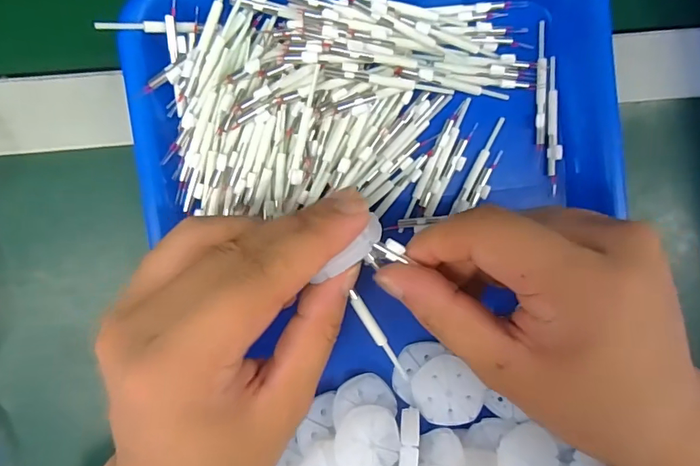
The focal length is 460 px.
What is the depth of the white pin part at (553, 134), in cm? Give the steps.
Endpoints: (554, 57), (554, 196)
Actual size: about 8.0 cm
Size in pixels = 196 - 57 = 139 px
Distance = focal length * actual size / size in pixels = 460 * 8.0 / 139 = 26.5 cm
